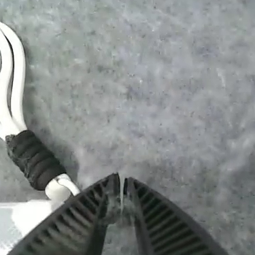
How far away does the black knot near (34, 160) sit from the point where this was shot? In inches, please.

Approx. 5.9in.

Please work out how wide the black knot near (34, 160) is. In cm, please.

Approx. 1.6cm.

